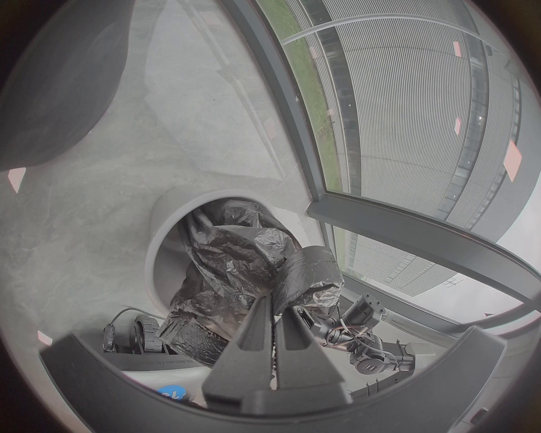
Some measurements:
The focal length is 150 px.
Input: Is the distance from the camera to pixel column 187, row 183 greater than the distance to pixel column 370, row 271?
Output: no
Input: Tell me which of pixel column 371, row 234 and pixel column 172, row 151 is more distant from the lens. Tell me briefly.
Output: Pixel column 371, row 234, I'd say.
Input: Measure the straight-line distance from pixel column 256, row 115 to pixel column 370, row 271. Tell me briefly.
Output: It's about 1670 millimeters.
